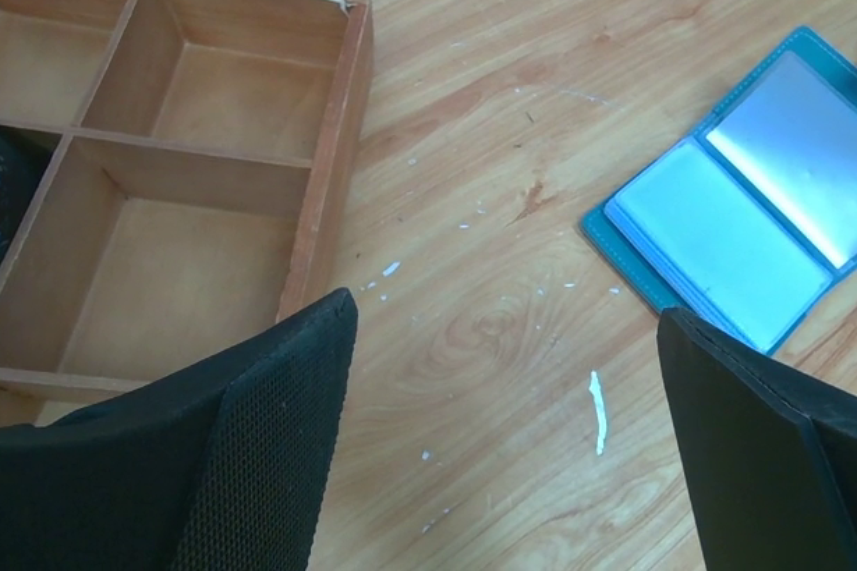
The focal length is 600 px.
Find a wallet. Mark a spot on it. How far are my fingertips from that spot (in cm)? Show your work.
Where the fingertips would meet: at (508, 319), depth ≈ 14.9 cm
Wallet: at (810, 169), depth ≈ 27.9 cm
Forward = object depth − fingertip depth = 27.9 − 14.9 = 13.0 cm
Right of the fingertips ≈ 14.0 cm
Down from the fingertips ≈ -5.3 cm
Distance = √(forward² + right² + down²) = √(13.0² + 14.0² + (-5.3)²) = 19.8 cm
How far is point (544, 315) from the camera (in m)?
0.264
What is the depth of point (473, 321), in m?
0.257
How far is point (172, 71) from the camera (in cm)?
27.1
